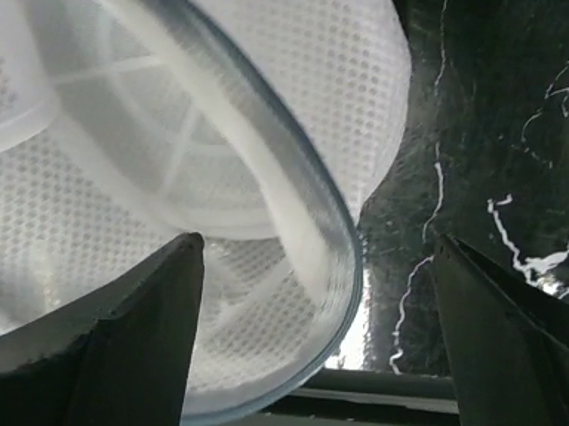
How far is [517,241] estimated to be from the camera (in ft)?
0.89

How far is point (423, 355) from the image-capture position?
0.32m

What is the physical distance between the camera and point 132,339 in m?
0.10

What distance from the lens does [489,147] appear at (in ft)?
0.81

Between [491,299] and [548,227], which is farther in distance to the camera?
[548,227]

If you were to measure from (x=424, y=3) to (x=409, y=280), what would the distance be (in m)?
0.14

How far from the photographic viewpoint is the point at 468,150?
249 millimetres

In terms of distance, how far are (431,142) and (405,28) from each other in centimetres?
5.3

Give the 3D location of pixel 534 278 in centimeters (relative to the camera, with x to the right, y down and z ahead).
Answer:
(12.4, 3.3, 28.4)

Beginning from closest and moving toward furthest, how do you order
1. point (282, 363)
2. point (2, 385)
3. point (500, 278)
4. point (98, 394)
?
point (2, 385) < point (98, 394) < point (500, 278) < point (282, 363)

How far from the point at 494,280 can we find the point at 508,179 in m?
0.16

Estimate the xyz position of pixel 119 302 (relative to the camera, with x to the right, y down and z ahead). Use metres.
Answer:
(-0.028, 0.015, 0.103)

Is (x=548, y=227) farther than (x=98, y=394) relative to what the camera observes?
Yes

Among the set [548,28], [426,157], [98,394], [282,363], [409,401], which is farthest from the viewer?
[409,401]

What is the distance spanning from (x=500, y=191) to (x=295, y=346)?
0.428 ft

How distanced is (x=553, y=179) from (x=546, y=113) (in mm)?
33

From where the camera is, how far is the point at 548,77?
8.90 inches

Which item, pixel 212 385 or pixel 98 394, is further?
pixel 212 385

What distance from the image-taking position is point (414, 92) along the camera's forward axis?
23.7cm

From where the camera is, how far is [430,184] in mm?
261

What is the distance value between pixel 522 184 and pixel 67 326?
0.711ft

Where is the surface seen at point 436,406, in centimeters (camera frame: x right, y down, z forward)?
(9.3, 11.7, 35.4)

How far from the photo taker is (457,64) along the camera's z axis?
0.23 meters
